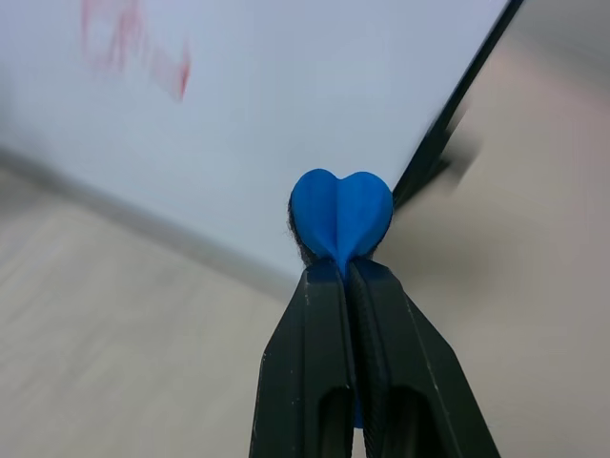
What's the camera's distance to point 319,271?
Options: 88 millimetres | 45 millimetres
88 millimetres
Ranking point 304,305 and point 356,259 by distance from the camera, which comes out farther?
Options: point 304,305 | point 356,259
point 356,259
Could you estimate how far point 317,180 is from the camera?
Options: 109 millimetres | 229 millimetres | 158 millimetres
109 millimetres
